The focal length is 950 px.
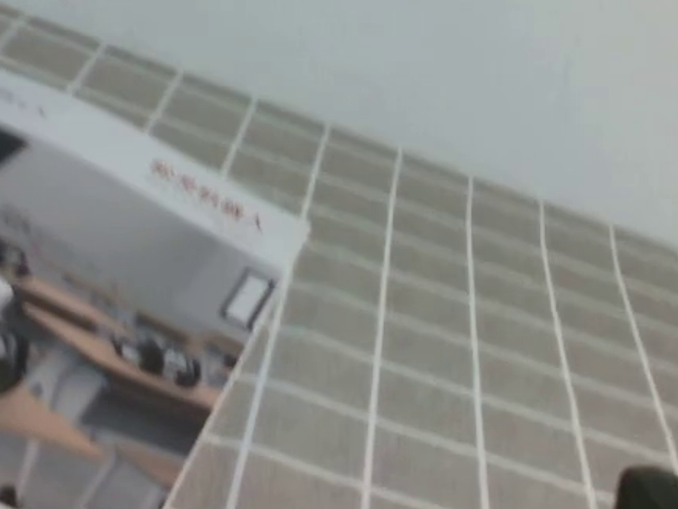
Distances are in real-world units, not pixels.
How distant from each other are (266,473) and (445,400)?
0.351 feet

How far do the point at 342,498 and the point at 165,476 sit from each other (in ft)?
0.220

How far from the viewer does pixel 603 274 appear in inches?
22.80

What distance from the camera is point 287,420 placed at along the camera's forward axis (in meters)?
0.372

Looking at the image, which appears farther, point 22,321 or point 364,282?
point 364,282

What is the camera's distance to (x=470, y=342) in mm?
467

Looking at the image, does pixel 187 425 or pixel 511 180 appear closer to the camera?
pixel 187 425

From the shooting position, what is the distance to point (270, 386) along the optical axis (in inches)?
15.16

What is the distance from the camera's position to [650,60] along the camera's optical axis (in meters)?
0.573

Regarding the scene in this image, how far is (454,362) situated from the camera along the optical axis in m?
0.447

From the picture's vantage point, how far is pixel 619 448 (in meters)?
0.439

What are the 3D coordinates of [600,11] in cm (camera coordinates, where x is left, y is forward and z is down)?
(-15.0, 55.9, -13.9)

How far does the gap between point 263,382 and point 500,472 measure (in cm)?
10.5

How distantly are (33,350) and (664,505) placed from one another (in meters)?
0.280

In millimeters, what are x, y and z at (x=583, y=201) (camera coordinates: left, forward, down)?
(-159, 630, -35)

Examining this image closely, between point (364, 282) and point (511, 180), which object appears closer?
point (364, 282)

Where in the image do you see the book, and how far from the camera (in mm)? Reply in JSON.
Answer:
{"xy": [11, 309], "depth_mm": 353}

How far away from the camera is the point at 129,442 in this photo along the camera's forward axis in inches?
12.95
